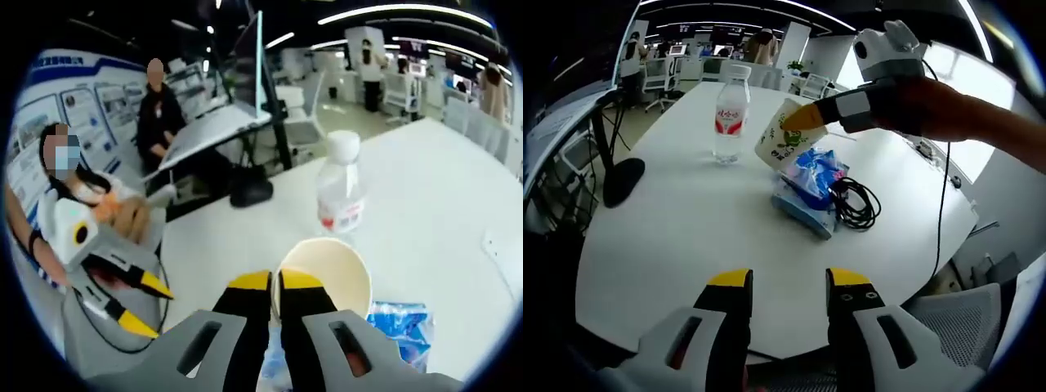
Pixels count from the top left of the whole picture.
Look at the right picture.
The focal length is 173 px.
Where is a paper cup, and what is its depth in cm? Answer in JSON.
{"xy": [783, 140], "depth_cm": 19.2}
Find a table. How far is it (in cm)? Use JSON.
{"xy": [678, 229], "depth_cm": 18.2}
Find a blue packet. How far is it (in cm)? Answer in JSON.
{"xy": [809, 184], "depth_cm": 27.1}
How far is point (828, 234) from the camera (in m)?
0.233
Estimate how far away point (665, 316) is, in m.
0.106
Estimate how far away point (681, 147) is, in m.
0.294
